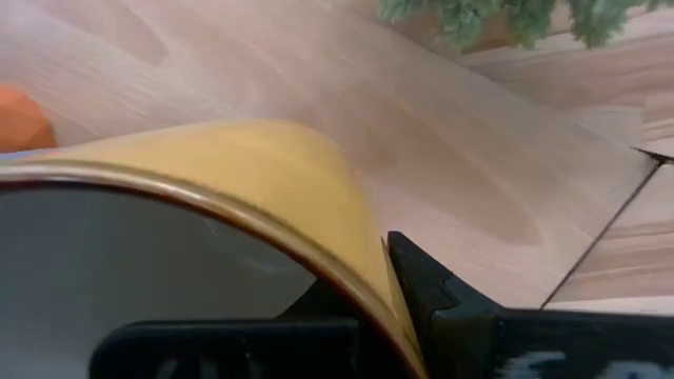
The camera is 18.6 centimetres above the table.
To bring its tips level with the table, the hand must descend 8.6 centimetres.
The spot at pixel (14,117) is 2.2 centimetres above the table.
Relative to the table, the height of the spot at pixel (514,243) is 0.0 centimetres.
